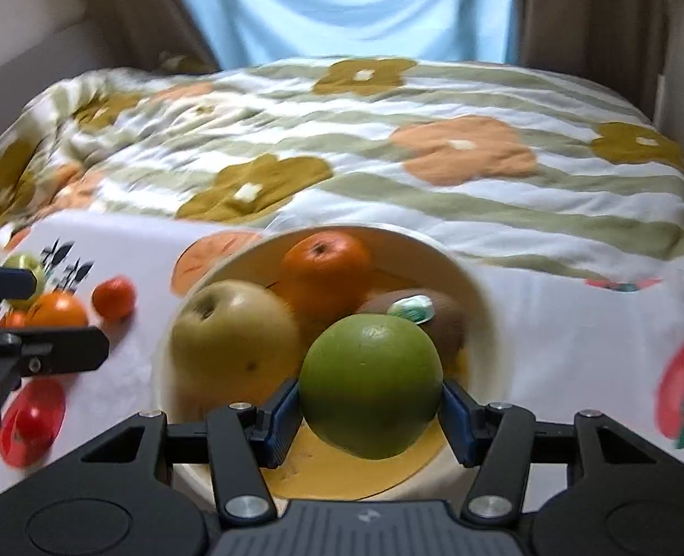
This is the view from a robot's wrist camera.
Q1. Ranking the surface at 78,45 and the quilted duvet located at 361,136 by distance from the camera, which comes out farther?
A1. The surface at 78,45 is the farther one.

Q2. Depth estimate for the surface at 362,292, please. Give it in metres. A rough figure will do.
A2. 0.25m from the camera.

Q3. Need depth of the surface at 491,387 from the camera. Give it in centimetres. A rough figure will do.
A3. Estimated at 19cm.

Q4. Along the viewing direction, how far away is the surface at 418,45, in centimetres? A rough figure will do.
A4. Depth: 133cm.

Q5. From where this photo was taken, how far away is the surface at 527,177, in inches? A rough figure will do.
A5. I'd estimate 26in.

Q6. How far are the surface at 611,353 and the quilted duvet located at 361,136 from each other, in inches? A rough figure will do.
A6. I get 27in.

